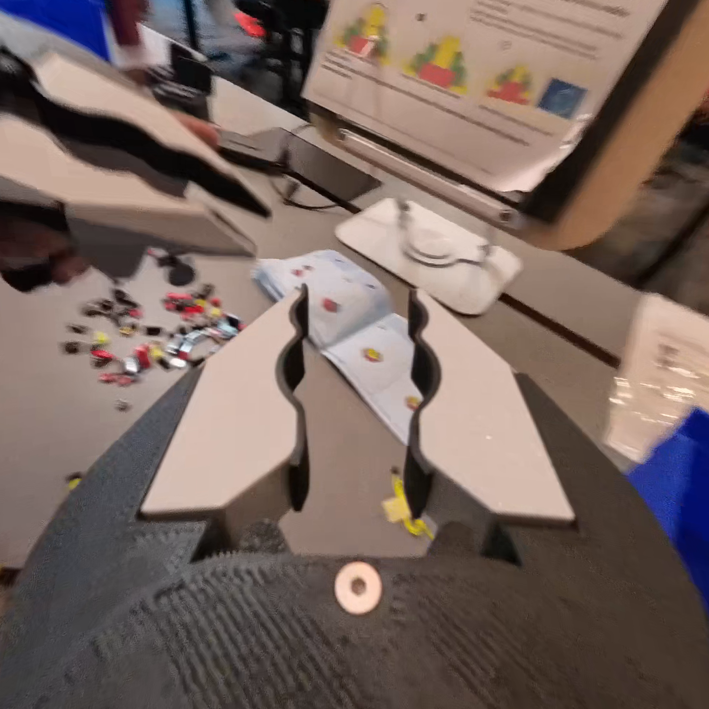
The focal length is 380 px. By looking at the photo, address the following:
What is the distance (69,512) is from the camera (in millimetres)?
66

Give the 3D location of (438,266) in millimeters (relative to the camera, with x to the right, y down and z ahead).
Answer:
(112, -119, 493)

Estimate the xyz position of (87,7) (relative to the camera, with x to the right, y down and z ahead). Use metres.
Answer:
(-0.462, -0.605, 0.620)

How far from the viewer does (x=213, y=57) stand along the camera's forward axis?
8.911 feet

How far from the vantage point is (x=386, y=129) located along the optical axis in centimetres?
36.3

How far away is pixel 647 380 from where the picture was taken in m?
0.42

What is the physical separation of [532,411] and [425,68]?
14.89 inches

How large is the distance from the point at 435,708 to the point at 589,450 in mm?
52

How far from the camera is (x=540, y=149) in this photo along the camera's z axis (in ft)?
1.01

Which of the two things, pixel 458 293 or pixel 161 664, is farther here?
pixel 458 293

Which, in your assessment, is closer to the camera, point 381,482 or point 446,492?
point 446,492

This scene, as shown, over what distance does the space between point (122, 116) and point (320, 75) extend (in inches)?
12.61

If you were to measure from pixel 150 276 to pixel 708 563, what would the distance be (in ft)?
1.87

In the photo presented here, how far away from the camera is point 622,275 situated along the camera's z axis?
5.819 feet

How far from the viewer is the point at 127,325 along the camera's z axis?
0.37m

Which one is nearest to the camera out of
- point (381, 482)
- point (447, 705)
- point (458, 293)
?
point (447, 705)

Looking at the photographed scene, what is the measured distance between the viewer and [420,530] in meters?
0.30
